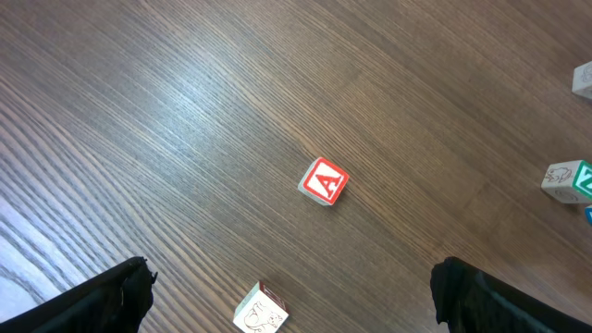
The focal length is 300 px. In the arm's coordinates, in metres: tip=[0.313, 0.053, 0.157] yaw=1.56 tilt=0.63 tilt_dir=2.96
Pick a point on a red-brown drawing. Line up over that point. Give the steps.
Red-brown drawing: at (558, 175)
Where the gripper would land: (271, 237)
Gap right in the picture ≈ 0.273 m
Gap up in the picture ≈ 0.058 m
Picture right, in the arm's axes = (cos(yaw), sin(yaw)) = (cos(1.56), sin(1.56)) = (0.011, 1.000)
Picture up, in the arm's axes = (-sin(yaw), cos(yaw)) = (-1.000, 0.011)
Move = gap right · picture right + gap up · picture up = 0.273 · (0.011, 1.000) + 0.058 · (-1.000, 0.011) = (-0.055, 0.274) m
New position = tip + move = (0.313, 0.053) + (-0.055, 0.274) = (0.258, 0.327) m
Distance to move = √((-0.055)² + 0.274²) = 0.279 m
Lined up to begin with (within 0.02 m)? 0.279 ≥ 0.02, so no
